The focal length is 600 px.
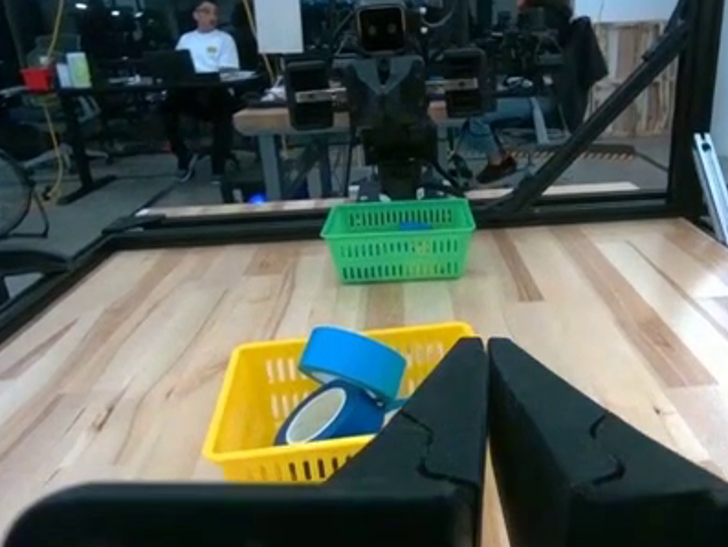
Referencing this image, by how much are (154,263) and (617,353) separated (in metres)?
0.522

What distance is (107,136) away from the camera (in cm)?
473.7

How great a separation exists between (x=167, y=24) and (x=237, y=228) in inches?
169.39

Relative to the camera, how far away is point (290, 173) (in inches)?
87.50

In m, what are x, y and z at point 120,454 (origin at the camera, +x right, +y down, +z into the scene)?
(-0.153, 0.114, 0.397)

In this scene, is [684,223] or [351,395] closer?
[351,395]

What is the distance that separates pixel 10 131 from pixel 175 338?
202.22 inches

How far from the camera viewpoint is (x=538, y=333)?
0.487m

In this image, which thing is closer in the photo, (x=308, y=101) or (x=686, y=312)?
(x=686, y=312)

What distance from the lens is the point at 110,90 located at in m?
3.955

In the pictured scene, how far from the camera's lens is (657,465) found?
5.9 centimetres

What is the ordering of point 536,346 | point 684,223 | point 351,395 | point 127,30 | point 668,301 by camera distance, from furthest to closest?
point 127,30 → point 684,223 → point 668,301 → point 536,346 → point 351,395

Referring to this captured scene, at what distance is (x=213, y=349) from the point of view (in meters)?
0.516

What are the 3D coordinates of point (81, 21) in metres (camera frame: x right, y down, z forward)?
(-2.038, -1.839, 4.509)

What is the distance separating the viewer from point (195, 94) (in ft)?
13.629

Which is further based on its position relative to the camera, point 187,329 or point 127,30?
point 127,30

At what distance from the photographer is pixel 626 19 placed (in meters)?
4.494

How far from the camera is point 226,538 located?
37 mm

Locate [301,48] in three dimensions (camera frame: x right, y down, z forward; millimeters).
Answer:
(-218, -805, 2143)

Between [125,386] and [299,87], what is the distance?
301 mm

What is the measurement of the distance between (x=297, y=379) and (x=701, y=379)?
284mm

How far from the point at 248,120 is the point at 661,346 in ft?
5.505

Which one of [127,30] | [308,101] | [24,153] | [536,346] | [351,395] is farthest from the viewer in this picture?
[24,153]
